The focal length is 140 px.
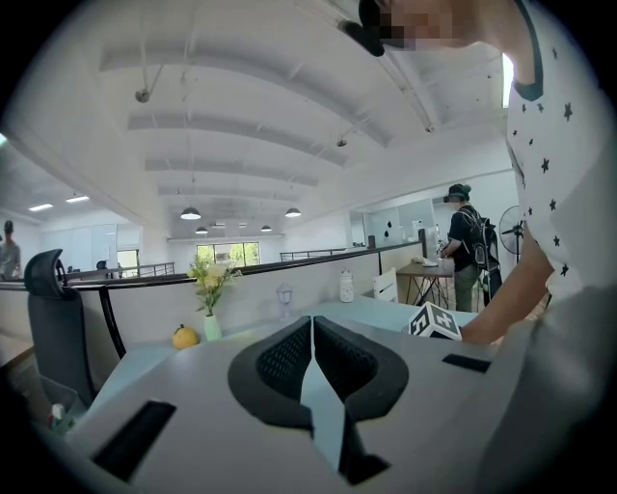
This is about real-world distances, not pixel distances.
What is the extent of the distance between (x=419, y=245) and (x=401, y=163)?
2.194 m

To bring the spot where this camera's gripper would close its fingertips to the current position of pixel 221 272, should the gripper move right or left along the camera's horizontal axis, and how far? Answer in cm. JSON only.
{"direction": "left", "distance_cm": 32.9}

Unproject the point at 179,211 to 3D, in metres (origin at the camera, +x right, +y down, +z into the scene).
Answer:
(-4.766, -1.224, 4.239)

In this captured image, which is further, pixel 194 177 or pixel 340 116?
pixel 194 177

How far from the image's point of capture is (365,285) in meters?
1.137

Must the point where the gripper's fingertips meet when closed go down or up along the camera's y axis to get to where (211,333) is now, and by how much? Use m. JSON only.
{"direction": "down", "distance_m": 0.255}

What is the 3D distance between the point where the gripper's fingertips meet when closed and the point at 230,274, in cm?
50.8

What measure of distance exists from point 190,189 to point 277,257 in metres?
3.797

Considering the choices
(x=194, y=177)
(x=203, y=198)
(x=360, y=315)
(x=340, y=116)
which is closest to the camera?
(x=360, y=315)

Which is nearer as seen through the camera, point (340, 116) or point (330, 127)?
point (340, 116)

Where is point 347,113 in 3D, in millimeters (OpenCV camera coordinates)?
(740, -2565, 2209)

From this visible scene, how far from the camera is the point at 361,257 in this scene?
1.122m

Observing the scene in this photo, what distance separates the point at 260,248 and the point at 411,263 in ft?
15.402

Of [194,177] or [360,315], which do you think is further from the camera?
[194,177]

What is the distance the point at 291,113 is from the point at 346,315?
10.938ft

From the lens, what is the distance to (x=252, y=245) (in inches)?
213.39

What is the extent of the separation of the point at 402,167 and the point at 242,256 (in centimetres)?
581.0

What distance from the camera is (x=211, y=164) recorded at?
3240 millimetres

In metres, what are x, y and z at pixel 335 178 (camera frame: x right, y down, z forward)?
(0.909, -2.306, 4.697)

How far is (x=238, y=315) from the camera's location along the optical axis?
1.931 ft

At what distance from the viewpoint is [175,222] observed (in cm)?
431.2

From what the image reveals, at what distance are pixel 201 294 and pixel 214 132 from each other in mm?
3482

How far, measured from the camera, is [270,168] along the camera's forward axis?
13.544 feet

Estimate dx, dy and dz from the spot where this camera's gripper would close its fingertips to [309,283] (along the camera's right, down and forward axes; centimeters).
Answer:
(-0.5, 16.7, 71.1)

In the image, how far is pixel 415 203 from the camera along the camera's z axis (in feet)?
13.335

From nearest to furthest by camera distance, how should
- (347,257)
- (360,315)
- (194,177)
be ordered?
(360,315) < (347,257) < (194,177)

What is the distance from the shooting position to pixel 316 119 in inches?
95.66
